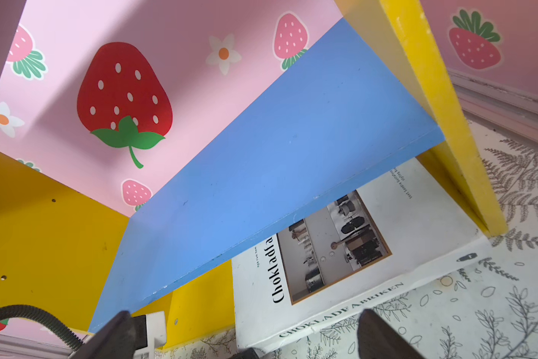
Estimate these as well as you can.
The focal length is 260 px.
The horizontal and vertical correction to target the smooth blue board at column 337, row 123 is 3 in to the right and 1 in up.
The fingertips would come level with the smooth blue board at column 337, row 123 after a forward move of 6 in.
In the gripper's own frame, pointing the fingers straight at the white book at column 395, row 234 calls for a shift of 5 in to the right and 2 in down.
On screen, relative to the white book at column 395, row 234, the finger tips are lower.
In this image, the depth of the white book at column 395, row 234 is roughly 9 in.
